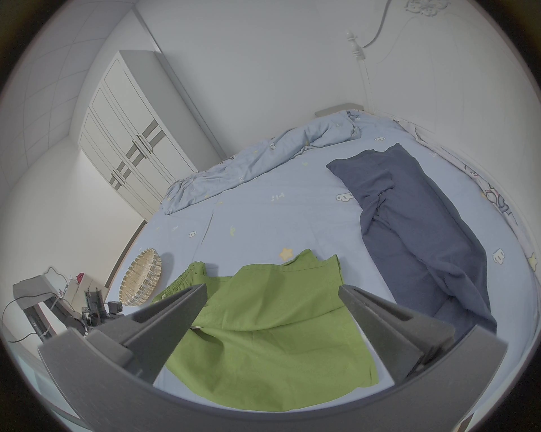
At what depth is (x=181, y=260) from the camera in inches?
19.57

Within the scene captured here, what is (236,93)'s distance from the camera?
46.16 inches

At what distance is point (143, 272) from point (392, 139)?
4.236 feet

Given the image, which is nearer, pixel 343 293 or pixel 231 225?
pixel 343 293

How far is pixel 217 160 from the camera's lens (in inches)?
63.60

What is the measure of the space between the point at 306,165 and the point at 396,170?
0.338 metres

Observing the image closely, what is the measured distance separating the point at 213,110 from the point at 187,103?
0.324 metres

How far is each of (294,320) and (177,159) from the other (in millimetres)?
1525

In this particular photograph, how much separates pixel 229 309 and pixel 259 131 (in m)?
1.635

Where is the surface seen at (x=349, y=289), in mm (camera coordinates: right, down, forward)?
(51, 48, 81)

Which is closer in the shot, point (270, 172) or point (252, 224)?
point (252, 224)

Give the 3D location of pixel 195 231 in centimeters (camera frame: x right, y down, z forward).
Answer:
(-32.9, 6.5, 59.6)

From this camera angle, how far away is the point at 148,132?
97.6 centimetres

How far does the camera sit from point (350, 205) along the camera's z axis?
1.166ft

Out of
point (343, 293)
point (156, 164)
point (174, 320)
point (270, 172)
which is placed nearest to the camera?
point (174, 320)

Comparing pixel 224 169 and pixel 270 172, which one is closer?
pixel 270 172

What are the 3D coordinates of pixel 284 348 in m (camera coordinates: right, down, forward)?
(0.024, 0.223, 0.194)

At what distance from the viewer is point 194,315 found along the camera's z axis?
70mm

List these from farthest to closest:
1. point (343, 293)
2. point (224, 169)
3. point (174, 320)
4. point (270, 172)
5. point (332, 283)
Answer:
point (224, 169), point (270, 172), point (332, 283), point (343, 293), point (174, 320)

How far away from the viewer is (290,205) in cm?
45.4

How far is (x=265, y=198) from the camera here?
0.538 m

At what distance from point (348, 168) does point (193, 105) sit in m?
1.709

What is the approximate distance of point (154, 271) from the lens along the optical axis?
0.430m
